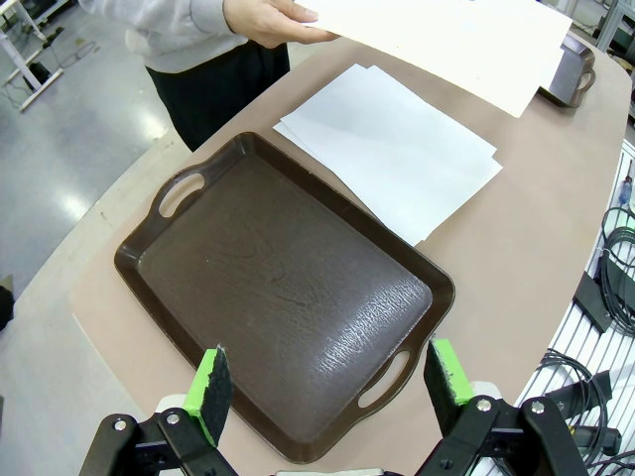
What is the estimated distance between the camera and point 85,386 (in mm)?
1279

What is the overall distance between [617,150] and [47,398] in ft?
7.356

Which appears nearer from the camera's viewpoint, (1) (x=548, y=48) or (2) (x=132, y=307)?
(1) (x=548, y=48)

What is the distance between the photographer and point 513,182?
1.615 feet

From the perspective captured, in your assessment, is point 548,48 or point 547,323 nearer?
point 548,48

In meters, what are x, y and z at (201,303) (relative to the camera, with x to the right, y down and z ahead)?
(-0.154, 0.080, 0.456)

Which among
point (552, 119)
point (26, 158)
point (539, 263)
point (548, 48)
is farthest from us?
point (26, 158)

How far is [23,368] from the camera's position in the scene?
4.329 feet

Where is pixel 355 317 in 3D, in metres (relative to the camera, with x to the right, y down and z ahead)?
(0.047, 0.092, 0.435)

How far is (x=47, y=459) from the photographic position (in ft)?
3.723

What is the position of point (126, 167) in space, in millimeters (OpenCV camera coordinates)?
(-1038, -415, 1728)

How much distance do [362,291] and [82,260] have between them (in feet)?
5.391

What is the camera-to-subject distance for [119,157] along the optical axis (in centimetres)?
176.4

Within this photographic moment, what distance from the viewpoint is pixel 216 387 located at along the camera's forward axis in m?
0.112

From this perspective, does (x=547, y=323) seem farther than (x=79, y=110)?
No

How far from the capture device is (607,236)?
58.9 cm

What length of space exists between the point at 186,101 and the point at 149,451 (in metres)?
0.772

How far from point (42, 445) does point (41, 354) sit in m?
0.475

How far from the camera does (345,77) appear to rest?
59.5 centimetres

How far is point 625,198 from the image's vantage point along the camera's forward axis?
598 millimetres

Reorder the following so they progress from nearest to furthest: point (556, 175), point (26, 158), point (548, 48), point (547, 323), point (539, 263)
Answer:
point (548, 48)
point (547, 323)
point (539, 263)
point (556, 175)
point (26, 158)

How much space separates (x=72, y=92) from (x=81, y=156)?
0.789 meters

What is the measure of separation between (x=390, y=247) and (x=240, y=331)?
22.0cm
